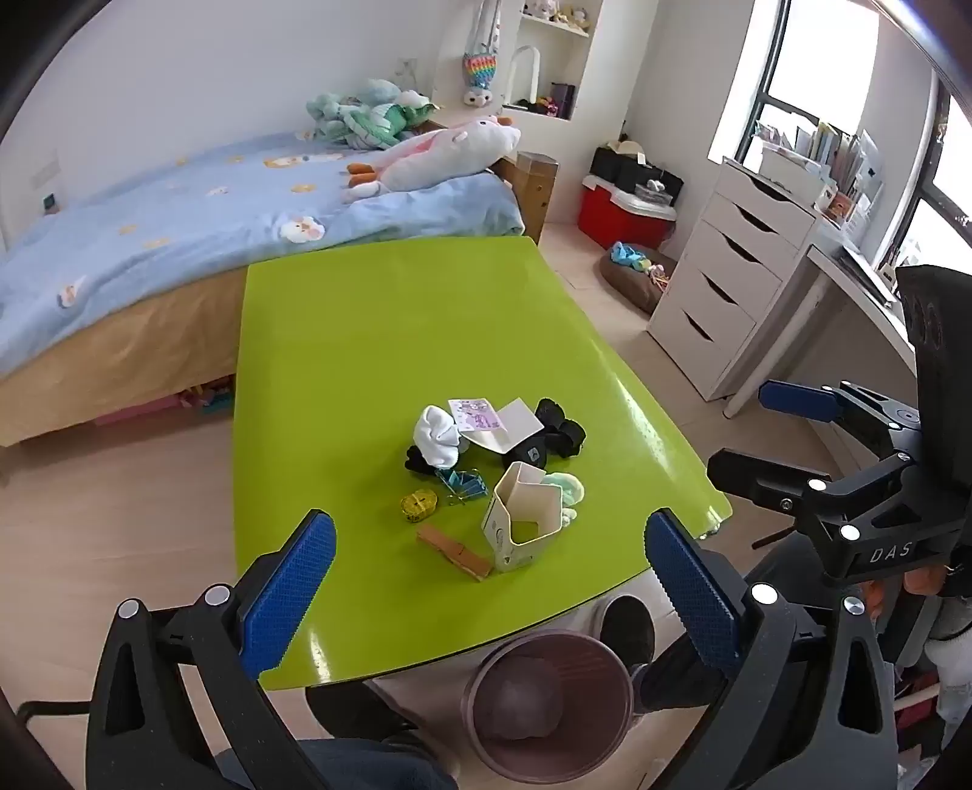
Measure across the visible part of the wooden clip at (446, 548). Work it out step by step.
True size: about 6.2 cm
Edge pixels: (417, 530), (489, 574)
Size in pixels = sqrt((489 - 417)^2 + (574 - 530)^2) = 84 px
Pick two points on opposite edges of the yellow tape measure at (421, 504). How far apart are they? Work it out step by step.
True size: about 3.0 cm
Edge pixels: (402, 514), (437, 496)
Size in pixels = sqrt((437 - 402)^2 + (514 - 496)^2) = 39 px
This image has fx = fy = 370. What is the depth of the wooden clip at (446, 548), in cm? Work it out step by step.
Distance = focal length * true size / size in pixels = 370 * 6.2 / 84 = 27.3 cm
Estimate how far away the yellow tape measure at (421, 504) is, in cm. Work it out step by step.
Distance = focal length * true size / size in pixels = 370 * 3.0 / 39 = 28.5 cm
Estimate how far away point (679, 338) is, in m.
1.102
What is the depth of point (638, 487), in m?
0.339
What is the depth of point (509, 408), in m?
0.355
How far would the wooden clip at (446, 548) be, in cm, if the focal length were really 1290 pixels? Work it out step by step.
Distance = focal length * true size / size in pixels = 1290 * 6.2 / 84 = 95.2 cm
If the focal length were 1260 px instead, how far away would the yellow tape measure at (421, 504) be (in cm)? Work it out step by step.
Distance = focal length * true size / size in pixels = 1260 * 3.0 / 39 = 96.9 cm
